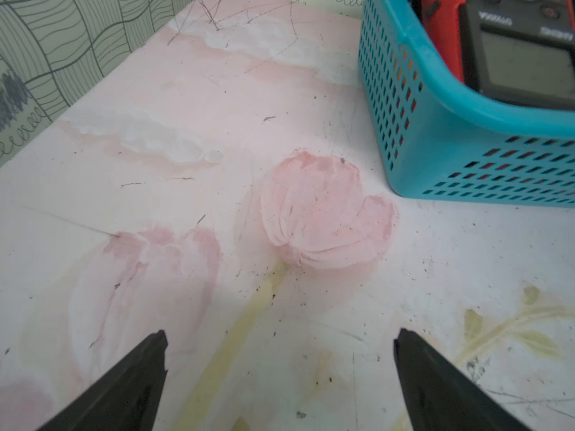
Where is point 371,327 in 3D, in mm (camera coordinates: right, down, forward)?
(53, 66, 157)

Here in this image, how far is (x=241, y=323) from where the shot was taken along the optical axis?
0.487 feet

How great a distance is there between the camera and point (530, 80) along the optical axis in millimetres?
127

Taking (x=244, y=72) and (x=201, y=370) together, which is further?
(x=244, y=72)

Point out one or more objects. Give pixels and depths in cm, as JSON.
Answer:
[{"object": "basket", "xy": [438, 145], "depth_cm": 14.3}]

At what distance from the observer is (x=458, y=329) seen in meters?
0.162

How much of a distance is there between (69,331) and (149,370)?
3.68 inches

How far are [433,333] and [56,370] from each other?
0.219m

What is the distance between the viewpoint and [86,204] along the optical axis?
0.173 metres

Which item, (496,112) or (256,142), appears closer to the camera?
(496,112)

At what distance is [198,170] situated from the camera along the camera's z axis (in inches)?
7.85

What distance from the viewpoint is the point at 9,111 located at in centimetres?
21.5

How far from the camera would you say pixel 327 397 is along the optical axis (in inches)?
5.36

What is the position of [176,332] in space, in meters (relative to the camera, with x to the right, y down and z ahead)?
(-0.065, 0.064, 0.142)

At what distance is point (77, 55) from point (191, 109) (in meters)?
0.156

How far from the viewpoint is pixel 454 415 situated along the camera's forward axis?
0.069 metres

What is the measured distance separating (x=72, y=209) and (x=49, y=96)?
164mm

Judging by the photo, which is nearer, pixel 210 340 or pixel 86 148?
pixel 210 340
